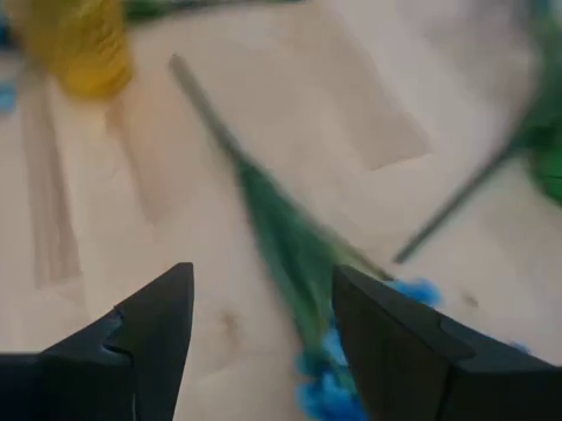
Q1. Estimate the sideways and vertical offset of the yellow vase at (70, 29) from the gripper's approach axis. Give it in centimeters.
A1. 10.4 centimeters left / 7.8 centimeters up

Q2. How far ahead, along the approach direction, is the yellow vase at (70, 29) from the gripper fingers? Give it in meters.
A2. 0.147 meters

